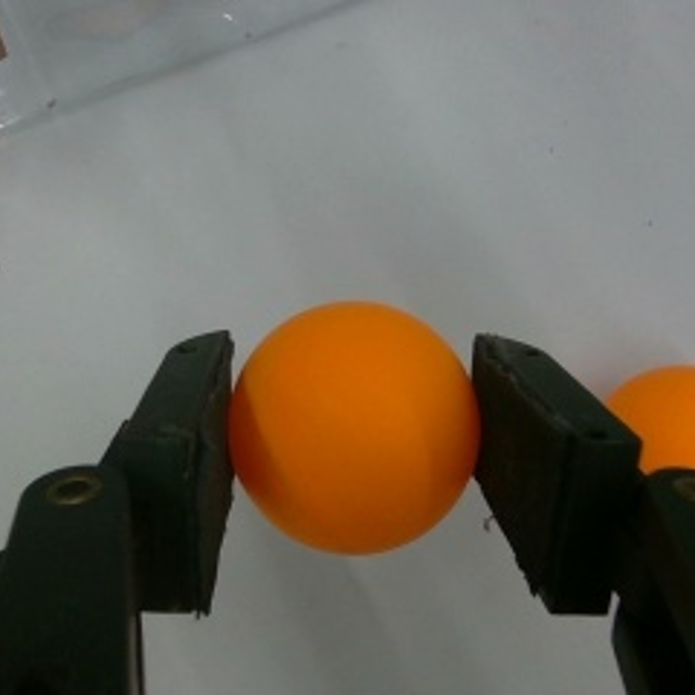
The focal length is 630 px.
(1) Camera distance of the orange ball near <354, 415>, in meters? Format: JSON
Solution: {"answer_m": 0.078}
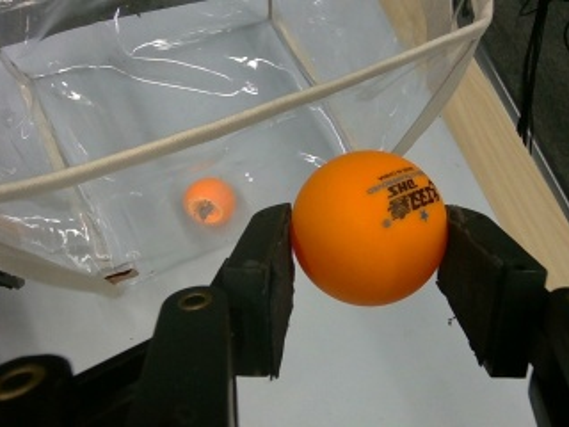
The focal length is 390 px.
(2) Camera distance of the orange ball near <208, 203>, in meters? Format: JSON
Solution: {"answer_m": 0.304}
